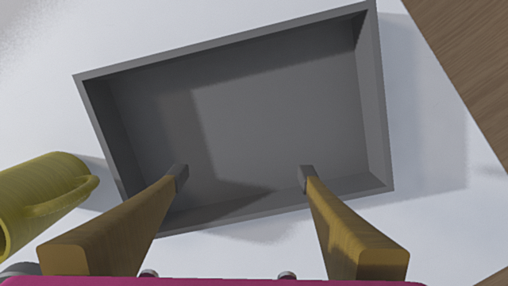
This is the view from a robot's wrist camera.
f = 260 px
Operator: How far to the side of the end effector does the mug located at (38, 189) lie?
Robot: left: 7.2 inches
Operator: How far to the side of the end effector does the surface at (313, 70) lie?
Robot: right: 2.5 inches
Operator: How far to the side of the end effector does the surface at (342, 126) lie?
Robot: right: 3.8 inches
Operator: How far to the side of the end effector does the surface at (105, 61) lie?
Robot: left: 5.7 inches
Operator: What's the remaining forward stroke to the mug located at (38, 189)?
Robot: about 2.0 inches
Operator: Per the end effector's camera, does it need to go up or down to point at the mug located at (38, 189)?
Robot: down
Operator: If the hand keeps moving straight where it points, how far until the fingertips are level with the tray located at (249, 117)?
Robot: about 4.5 inches
